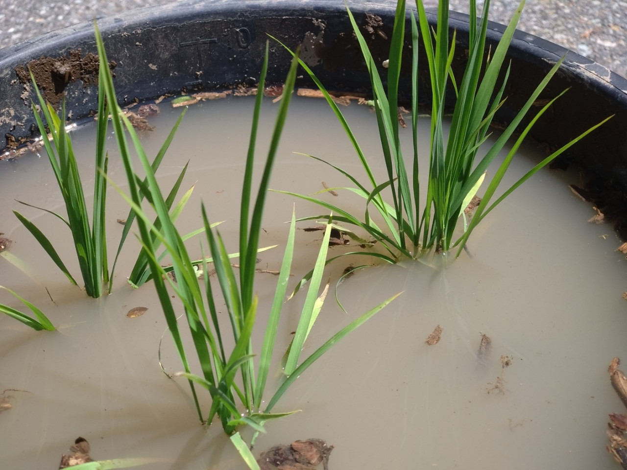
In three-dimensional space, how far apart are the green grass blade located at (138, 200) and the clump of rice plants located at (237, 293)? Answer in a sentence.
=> My estimate is 3.4in.
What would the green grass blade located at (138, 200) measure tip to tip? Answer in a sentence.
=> It's about 9.8in long.
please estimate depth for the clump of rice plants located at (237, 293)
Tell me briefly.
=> Looks like 21.8in.
